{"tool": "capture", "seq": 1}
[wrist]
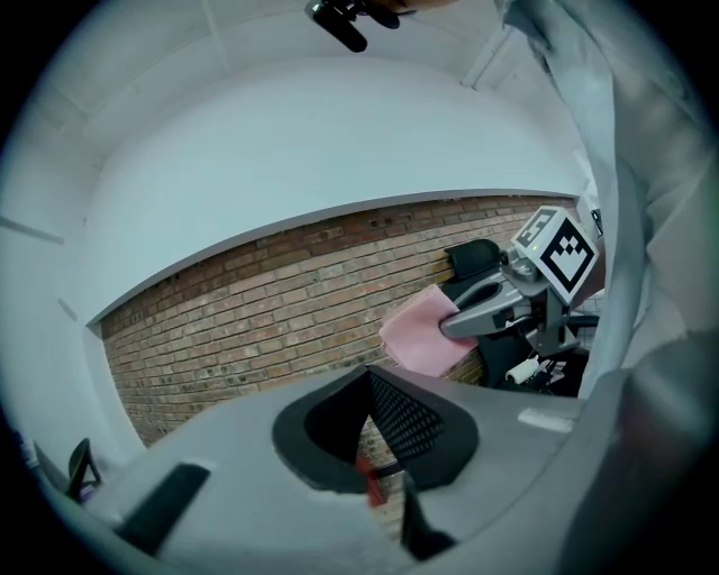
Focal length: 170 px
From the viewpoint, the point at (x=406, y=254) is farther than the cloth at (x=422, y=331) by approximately 59 centimetres.
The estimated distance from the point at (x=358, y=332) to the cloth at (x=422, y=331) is 55 centimetres.
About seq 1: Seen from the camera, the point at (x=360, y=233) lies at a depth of 77 centimetres.
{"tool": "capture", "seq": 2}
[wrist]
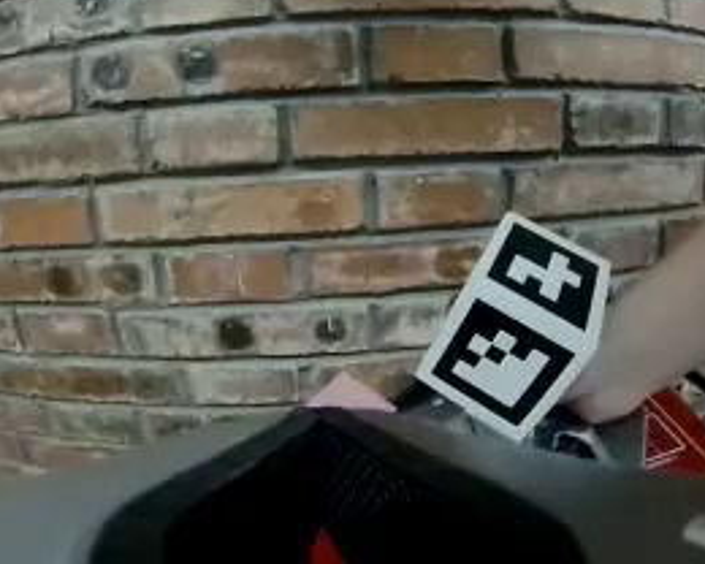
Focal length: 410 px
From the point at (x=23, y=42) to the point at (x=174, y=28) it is 15 centimetres.
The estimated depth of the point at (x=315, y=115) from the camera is 30 centimetres.
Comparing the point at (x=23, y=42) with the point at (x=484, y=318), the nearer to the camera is the point at (x=484, y=318).
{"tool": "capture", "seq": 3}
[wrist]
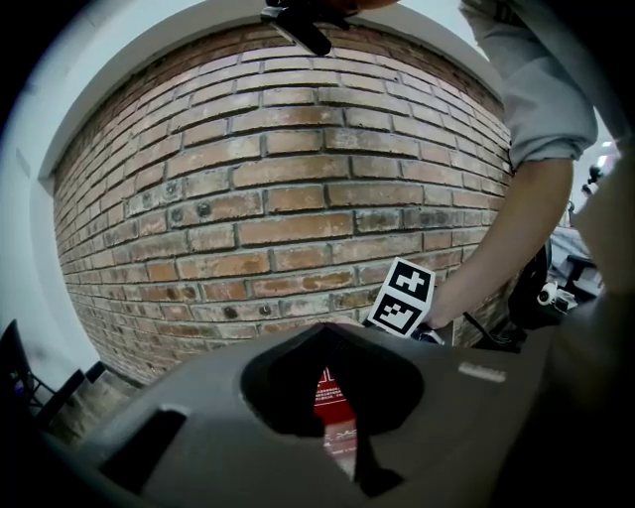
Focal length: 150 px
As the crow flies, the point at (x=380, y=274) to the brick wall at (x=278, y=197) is 28 centimetres.
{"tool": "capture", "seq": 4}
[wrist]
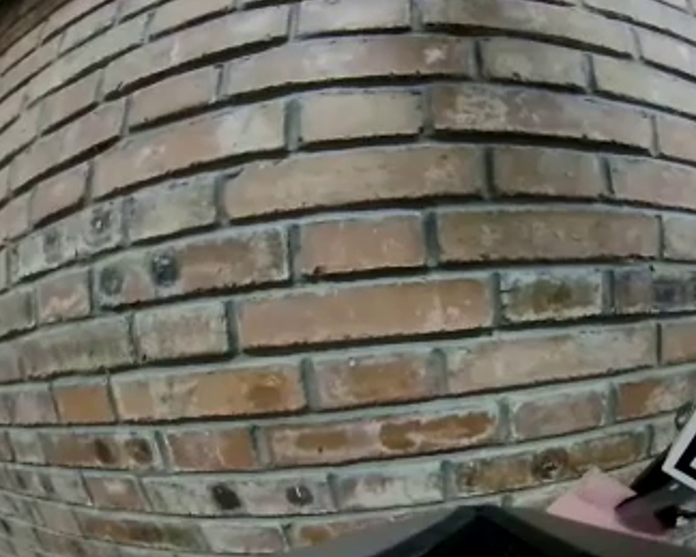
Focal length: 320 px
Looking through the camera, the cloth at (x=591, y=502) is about 19 centimetres away.
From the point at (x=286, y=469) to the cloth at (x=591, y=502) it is 31 centimetres.
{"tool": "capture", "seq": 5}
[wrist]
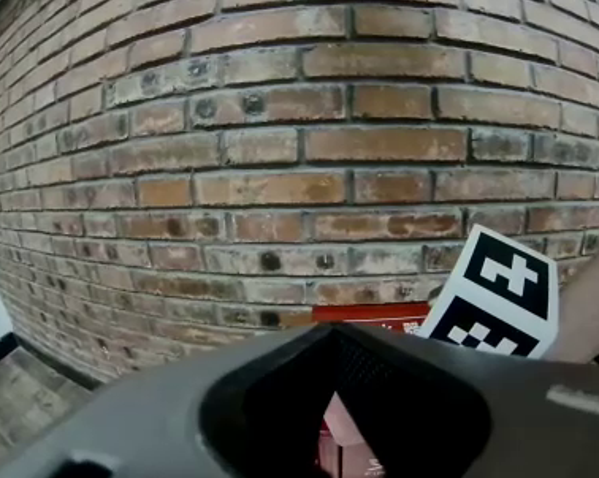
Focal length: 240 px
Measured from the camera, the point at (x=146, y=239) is 41 centimetres away.
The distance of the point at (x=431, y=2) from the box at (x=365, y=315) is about 48 centimetres.
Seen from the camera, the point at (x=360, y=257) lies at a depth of 36 centimetres.
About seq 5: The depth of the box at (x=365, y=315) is 34 centimetres.
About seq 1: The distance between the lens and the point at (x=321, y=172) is 62 centimetres.
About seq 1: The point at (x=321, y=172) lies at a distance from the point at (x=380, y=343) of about 79 centimetres.
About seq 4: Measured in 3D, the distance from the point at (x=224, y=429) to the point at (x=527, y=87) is 44 centimetres.
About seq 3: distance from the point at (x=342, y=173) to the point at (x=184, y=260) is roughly 40 centimetres
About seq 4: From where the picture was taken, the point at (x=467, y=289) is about 27 centimetres away.
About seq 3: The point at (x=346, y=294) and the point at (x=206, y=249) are 33 centimetres apart.
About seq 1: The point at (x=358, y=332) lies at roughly 73 centimetres from the camera.
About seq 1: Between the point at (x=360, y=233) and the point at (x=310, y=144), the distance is 48 centimetres.
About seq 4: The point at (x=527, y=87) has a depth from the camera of 27 centimetres.
